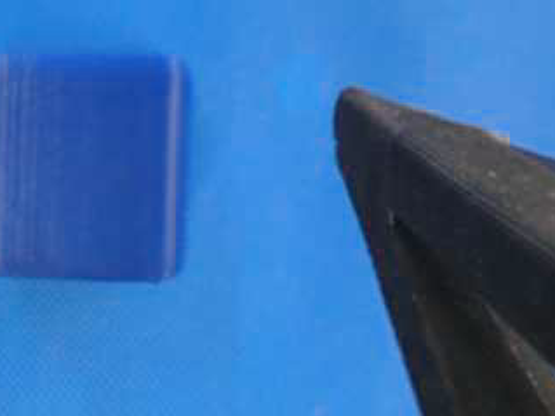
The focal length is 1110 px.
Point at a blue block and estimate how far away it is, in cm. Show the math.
Location: (80, 169)
Edges: (74, 278), (81, 56)
Size in the image = sqrt((81 - 74)^2 + (278 - 56)^2) = 222 px
Physical size ≈ 4.1 cm
Distance = focal length * physical size / size in the image = 1110 * 4.1 / 222 = 20.5 cm
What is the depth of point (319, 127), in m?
0.239
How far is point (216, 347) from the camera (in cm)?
23.8
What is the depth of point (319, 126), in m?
0.239
